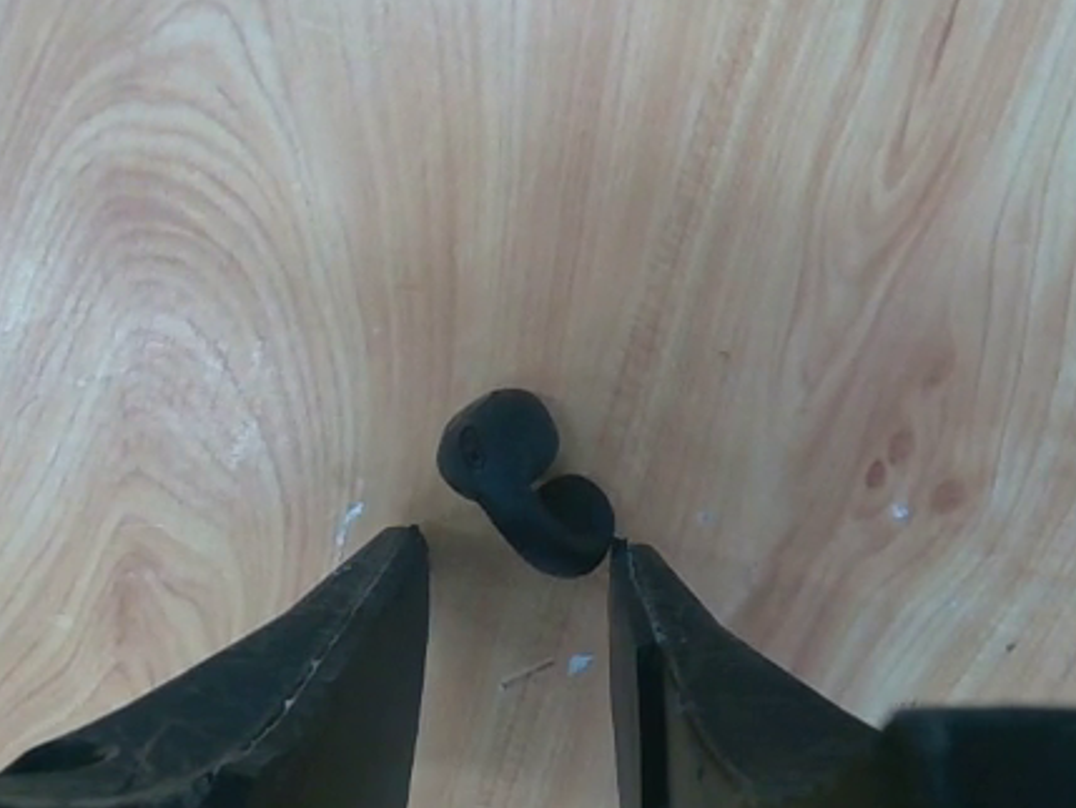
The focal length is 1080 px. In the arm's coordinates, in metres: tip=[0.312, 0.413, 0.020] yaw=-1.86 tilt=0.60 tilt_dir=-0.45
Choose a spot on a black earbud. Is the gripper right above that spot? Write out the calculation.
Black earbud: pixel (555, 523)
Spot straight below the gripper: (512, 561)
Offset right in the picture ~ 0.006 m
Offset up in the picture ~ 0.006 m
Picture right, in the arm's axes = (cos(yaw), sin(yaw)) = (cos(-1.86), sin(-1.86)) = (-0.285, -0.958)
Picture up, in the arm's axes = (-sin(yaw), cos(yaw)) = (0.958, -0.285)
Move = offset right * picture right + offset up * picture up = 0.006 * (-0.285, -0.958) + 0.006 * (0.958, -0.285) = (0.004, -0.007) m
Goal = tip + move = (0.312, 0.413) + (0.004, -0.007) = (0.316, 0.406) m
Distance to move = sqrt(0.004**2 + (-0.007)**2) = 0.008 m
Lined up (within 0.02 m)? 0.008 < 0.02, so yes
